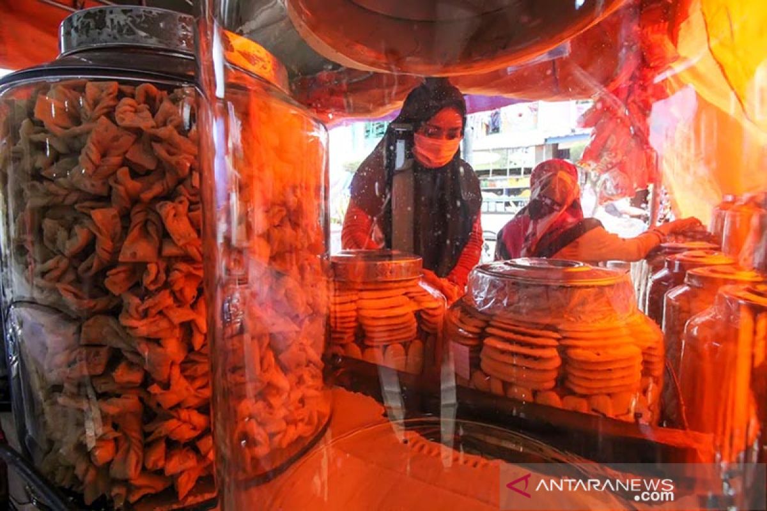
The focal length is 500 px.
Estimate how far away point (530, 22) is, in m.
0.532
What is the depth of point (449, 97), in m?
0.589
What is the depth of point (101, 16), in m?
0.535
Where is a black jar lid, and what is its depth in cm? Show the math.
Position in the image: (126, 30)
Edge pixels: (59, 30), (194, 30)
Apparent size = 194 - 59 = 135 px
Physical size ~ 14.7 cm
Distance = focal length * physical size / apparent size = 500 * 14.7 / 135 = 54.4 cm
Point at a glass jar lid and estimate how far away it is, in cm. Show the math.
Position in the image: (551, 273)
Edge pixels: (476, 268), (624, 276)
Apparent size = sqrt((624 - 476)**2 + (276 - 268)**2) = 148 px
Physical size ~ 16.0 cm
Distance = focal length * physical size / apparent size = 500 * 16.0 / 148 = 54.1 cm
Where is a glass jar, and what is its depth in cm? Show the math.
Position in the image: (557, 338)
Edge pixels: (451, 307), (661, 370)
Apparent size = sqrt((661 - 451)**2 + (370 - 307)**2) = 219 px
Physical size ~ 23.6 cm
Distance = focal length * physical size / apparent size = 500 * 23.6 / 219 = 53.9 cm
